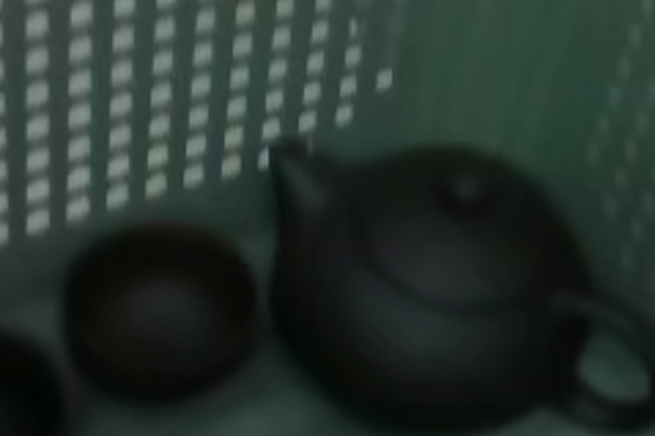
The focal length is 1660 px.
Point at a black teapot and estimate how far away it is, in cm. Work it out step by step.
Location: (439, 305)
Edges: (474, 152), (474, 429)
Size in pixels = 429 − 152 = 277 px
Actual size ≈ 7.1 cm
Distance from the camera = focal length × actual size ÷ size in pixels = 1660 × 7.1 ÷ 277 = 42.5 cm
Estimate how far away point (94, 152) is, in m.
0.406
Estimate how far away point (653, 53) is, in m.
0.420
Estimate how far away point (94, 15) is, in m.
0.377
